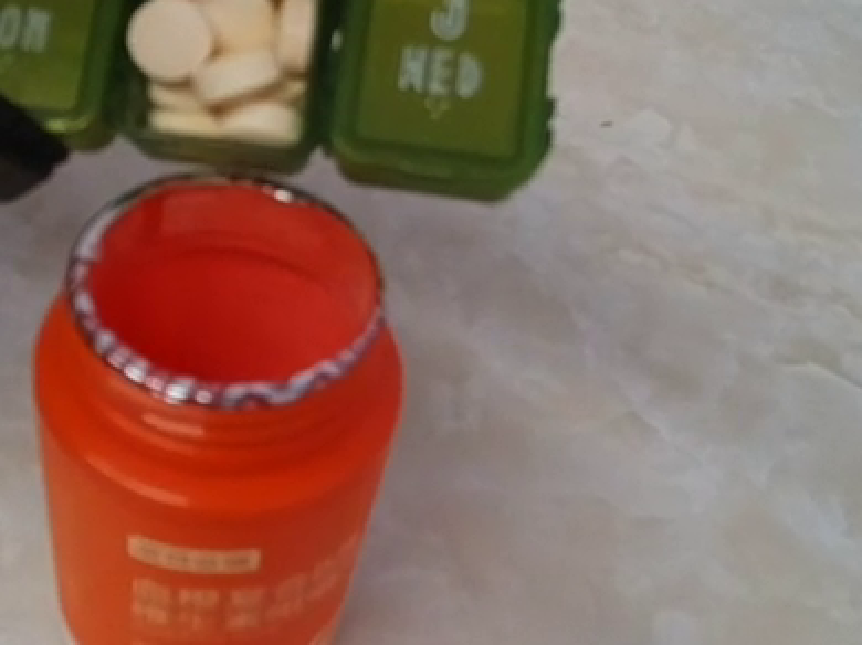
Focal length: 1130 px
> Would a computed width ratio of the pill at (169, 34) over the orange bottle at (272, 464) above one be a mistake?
Yes
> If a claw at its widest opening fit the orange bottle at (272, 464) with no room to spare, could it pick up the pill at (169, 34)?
Yes
